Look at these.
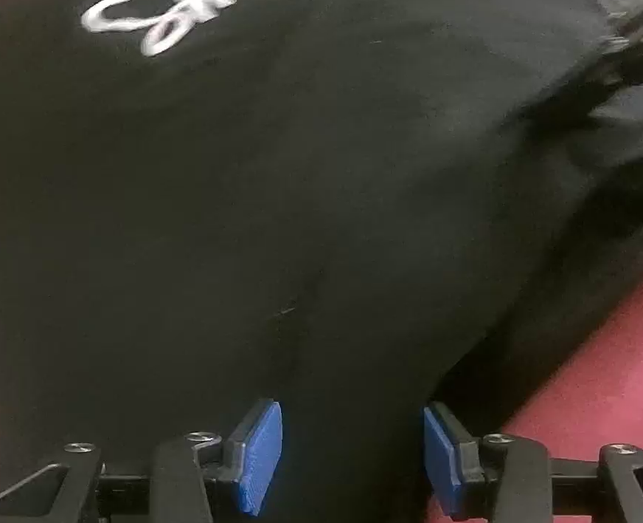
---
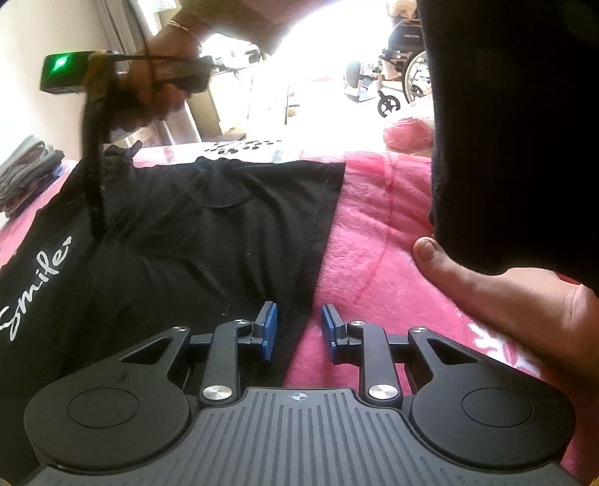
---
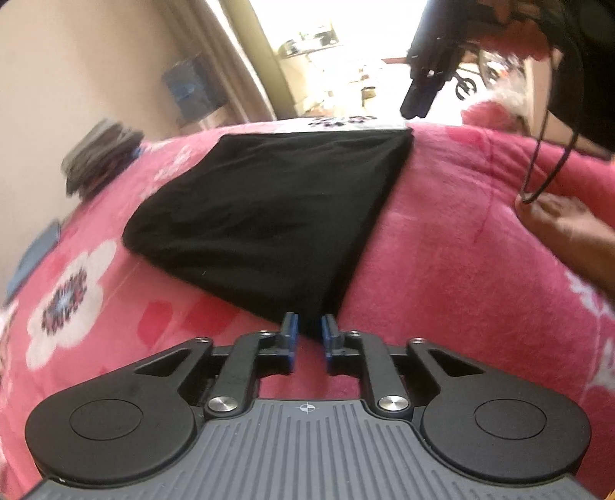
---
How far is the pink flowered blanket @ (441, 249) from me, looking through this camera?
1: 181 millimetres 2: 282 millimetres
1
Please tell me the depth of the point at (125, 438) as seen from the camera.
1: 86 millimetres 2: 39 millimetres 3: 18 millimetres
2
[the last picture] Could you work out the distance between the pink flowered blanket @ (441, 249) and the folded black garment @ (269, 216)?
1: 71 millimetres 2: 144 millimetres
2
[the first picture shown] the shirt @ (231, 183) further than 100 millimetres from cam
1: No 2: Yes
2
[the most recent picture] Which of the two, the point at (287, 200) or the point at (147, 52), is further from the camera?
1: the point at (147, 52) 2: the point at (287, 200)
1
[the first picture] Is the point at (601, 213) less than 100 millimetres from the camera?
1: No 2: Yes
1
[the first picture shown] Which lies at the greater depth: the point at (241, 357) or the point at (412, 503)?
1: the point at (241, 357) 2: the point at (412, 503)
1
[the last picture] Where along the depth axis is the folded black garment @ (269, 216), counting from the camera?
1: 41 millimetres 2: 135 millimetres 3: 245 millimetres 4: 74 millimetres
3
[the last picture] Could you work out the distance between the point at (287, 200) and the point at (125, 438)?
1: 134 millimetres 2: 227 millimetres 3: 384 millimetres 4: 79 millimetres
2
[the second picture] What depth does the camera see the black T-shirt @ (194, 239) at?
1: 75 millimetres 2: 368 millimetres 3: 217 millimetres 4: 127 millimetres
3
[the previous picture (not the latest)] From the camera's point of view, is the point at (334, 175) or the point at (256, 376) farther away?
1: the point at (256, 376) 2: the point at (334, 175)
2
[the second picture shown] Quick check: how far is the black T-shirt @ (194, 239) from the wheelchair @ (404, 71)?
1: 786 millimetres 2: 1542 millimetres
2
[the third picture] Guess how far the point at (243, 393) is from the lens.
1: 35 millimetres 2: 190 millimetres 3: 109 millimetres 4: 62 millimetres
4
